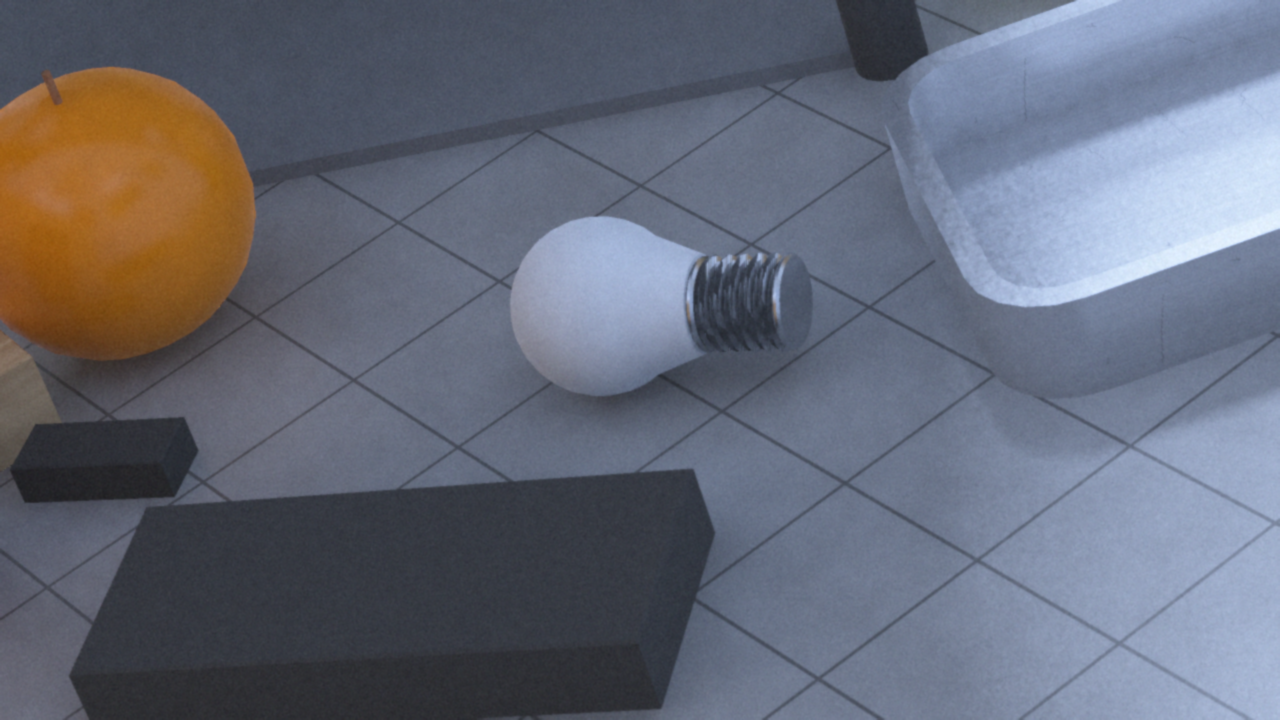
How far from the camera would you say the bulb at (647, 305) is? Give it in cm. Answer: about 109.1 cm
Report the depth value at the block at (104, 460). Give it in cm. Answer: about 113.9 cm
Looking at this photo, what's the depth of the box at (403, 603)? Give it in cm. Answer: about 103.8 cm
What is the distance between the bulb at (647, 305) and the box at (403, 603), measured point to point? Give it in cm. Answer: about 10.9 cm
